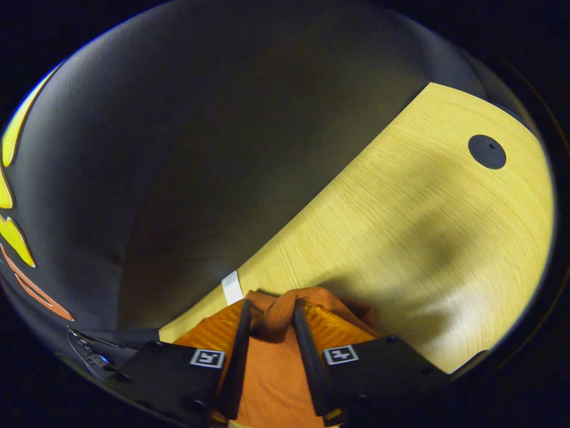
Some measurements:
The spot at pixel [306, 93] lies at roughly 135 mm from the camera.
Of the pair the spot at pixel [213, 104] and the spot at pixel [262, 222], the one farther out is the spot at pixel [262, 222].
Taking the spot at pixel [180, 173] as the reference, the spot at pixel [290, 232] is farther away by 158 mm.
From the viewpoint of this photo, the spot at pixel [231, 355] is 61 mm away.
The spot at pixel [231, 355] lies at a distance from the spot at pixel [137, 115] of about 169 mm.
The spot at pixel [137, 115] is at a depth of 83 mm.
